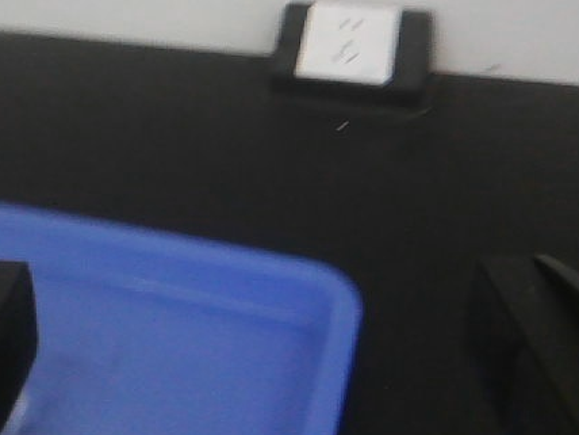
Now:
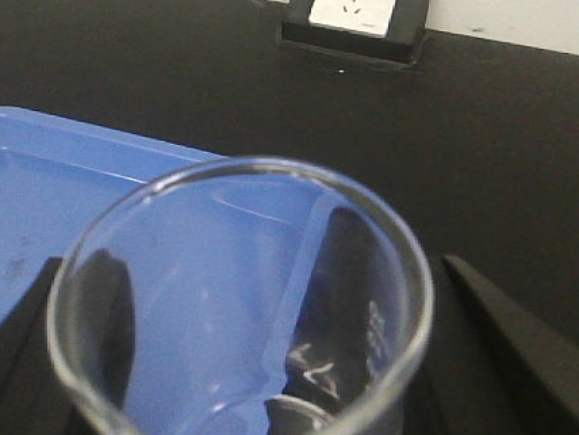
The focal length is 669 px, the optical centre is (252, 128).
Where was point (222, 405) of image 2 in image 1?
out of view
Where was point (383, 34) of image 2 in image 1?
[384, 82]
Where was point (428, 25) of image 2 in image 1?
[435, 66]
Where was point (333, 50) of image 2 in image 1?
[330, 103]
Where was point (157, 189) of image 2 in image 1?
moved
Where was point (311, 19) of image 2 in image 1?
[299, 73]
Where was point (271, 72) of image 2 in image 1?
[259, 134]
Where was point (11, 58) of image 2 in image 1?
out of view
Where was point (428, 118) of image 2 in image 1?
[449, 176]
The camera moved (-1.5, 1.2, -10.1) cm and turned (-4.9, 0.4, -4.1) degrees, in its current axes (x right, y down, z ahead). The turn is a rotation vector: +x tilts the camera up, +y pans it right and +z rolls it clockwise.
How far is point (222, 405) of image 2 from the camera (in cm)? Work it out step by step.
Same point in image 1: out of view, so can't triangulate
Depth by eye ≈ 13.7 cm
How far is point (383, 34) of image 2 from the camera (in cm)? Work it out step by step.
Same point in image 1: (384, 82)
Lens distortion: small
Corrected for the turn = (384, 82) rotated by (4.9, -0.4, 4.1) degrees = (385, 34)
Parallax in x = 385 - 383 = 2 px, too small to triangulate
Depth by eye ≈ 70.9 cm
